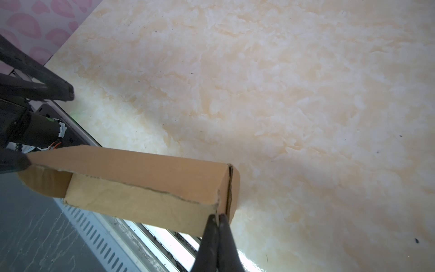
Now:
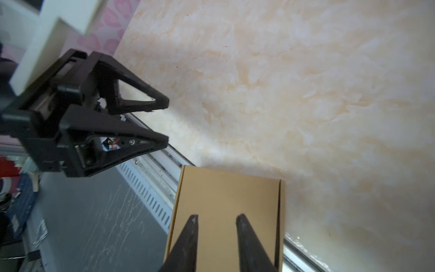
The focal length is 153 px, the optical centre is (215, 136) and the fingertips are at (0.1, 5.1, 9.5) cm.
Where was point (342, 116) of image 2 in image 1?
[282, 156]
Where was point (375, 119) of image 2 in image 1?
[304, 161]
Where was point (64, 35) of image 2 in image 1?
out of view
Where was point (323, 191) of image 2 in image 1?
[265, 220]
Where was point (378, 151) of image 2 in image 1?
[305, 188]
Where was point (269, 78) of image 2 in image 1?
[228, 113]
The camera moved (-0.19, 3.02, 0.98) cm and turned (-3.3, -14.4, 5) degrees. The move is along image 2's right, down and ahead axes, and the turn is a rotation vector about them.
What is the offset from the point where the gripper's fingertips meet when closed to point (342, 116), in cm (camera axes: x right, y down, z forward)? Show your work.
Match in image 1: (282, 156)
Lens distortion: small, but non-square pixels can throw off triangulation
Estimated depth ≈ 21.4 cm
Right of the camera ≈ 17.9 cm
Down from the camera ≈ -2.6 cm
From the fingertips = (right, down, depth) − fingertips = (17.9, -2.6, 21.4) − (0.1, 5.1, 9.5) = (17.8, -7.7, 11.9) cm
Between the fingers? no
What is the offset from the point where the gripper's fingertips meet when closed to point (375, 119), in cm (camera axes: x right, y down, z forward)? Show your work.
Match in image 1: (304, 161)
Lens distortion: small, but non-square pixels can throw off triangulation
Estimated depth ≈ 19.9 cm
Right of the camera = (x − centre x) × depth ÷ focal length = (375 − 215) × 19.9 ÷ 153 = 20.8 cm
Down from the camera = (y − centre y) × depth ÷ focal length = (119 − 136) × 19.9 ÷ 153 = -2.2 cm
From the fingertips = (right, down, depth) − fingertips = (20.8, -2.2, 19.9) − (0.1, 5.1, 9.5) = (20.7, -7.3, 10.4) cm
Between the fingers? no
